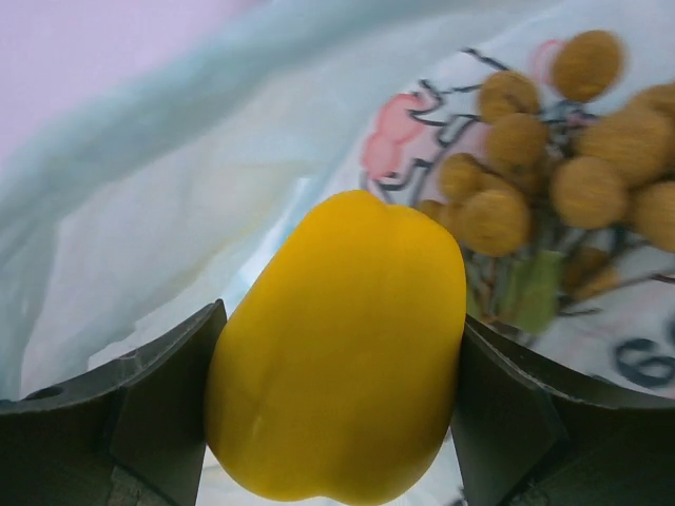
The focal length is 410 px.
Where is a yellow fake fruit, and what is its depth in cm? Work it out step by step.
Location: (331, 385)
Opposite edges: (222, 333), (456, 363)
Apparent span = √((456 - 222)² + (363 - 333)²) = 236 px
Real span ≈ 5.9 cm
Distance = focal length × real span / apparent span = 410 × 5.9 / 236 = 10.2 cm
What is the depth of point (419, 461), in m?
0.10
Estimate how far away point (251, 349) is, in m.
0.10
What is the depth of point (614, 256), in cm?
18.4
